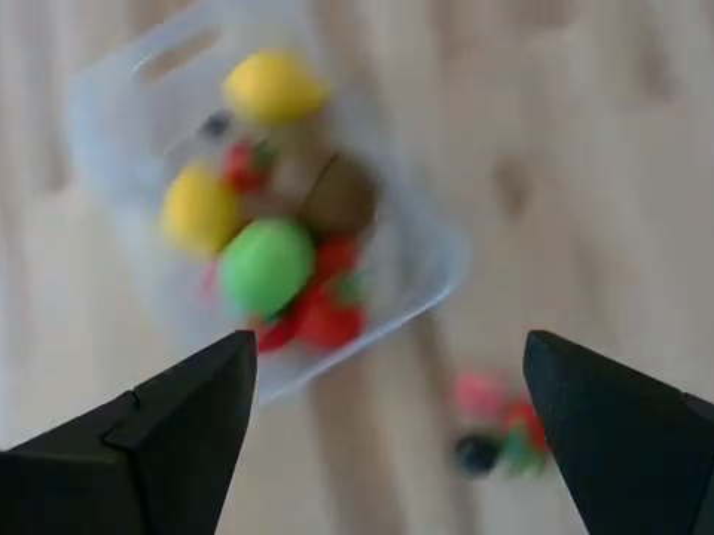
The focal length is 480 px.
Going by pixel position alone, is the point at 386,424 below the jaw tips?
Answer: yes
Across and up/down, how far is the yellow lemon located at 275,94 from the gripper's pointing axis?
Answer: 59 mm to the left / 57 mm up
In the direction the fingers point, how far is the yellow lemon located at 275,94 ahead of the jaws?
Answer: 203 mm
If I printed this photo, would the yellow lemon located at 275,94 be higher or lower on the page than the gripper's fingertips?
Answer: higher
